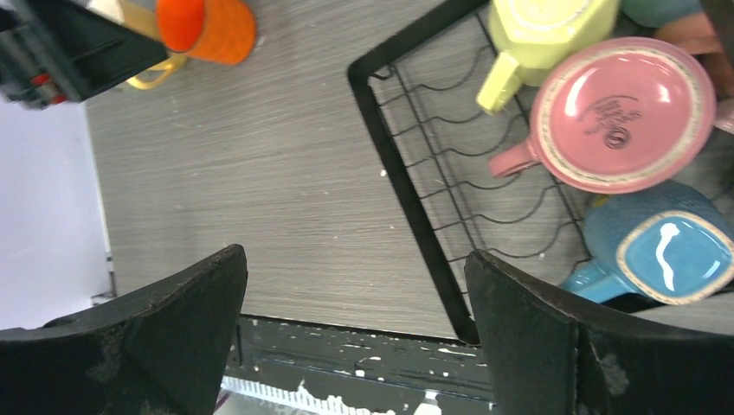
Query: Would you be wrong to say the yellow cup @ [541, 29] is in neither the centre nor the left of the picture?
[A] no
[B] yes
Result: A
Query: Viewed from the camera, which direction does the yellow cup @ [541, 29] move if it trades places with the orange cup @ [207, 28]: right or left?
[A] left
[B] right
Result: A
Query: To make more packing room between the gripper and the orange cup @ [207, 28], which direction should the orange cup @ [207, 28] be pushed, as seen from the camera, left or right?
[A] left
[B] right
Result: A
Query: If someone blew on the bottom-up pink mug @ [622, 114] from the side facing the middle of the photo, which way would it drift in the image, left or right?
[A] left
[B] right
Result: B
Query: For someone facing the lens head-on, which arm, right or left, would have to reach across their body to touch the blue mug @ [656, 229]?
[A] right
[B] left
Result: A
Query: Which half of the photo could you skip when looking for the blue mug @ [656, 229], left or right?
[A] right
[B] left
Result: B
